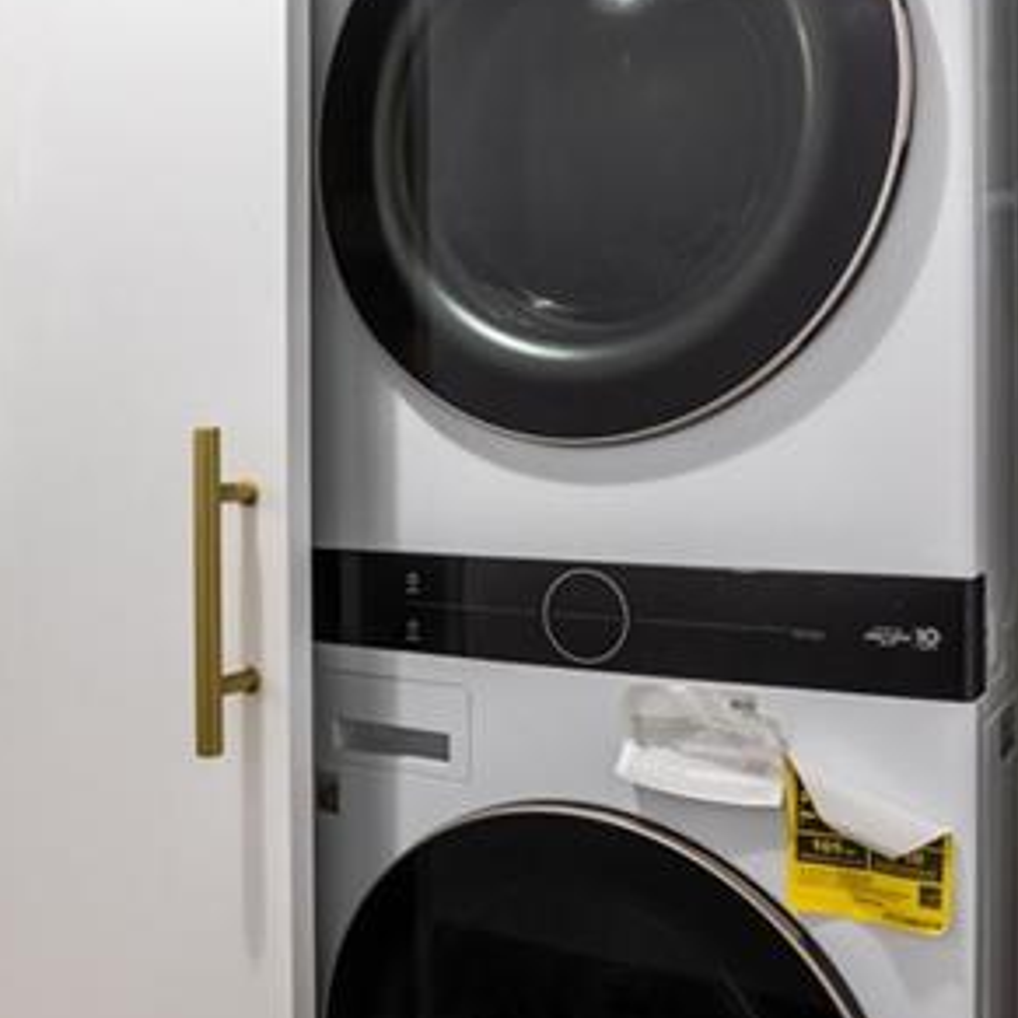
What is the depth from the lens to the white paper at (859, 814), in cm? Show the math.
Opposite edges: (790, 758), (931, 845)
Real span parallel to the image plane ≈ 13.2 cm
Apparent span = √((931 − 790)² + (845 − 758)²) = 166 px
Focal length ≈ 1320 px
Distance from the camera = focal length × real span ÷ apparent span = 1320 × 13.2 ÷ 166 = 105.0 cm
